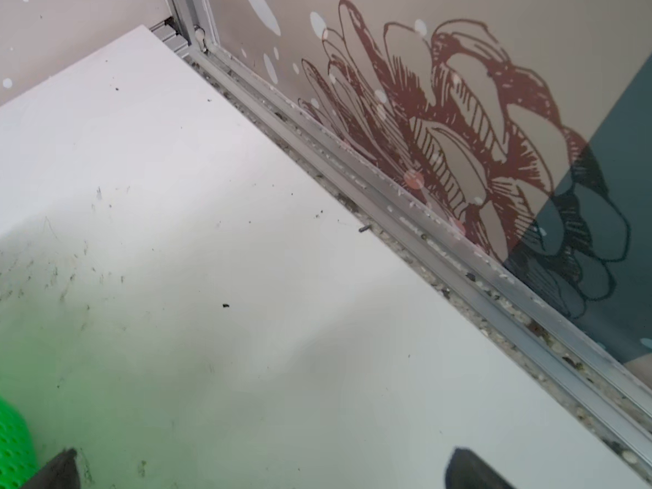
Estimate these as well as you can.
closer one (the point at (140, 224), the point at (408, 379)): the point at (408, 379)
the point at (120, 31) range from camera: 40.4 centimetres
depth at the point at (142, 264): 24.8 centimetres
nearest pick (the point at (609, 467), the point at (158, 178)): the point at (609, 467)
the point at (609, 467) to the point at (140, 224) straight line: 30.3 centimetres
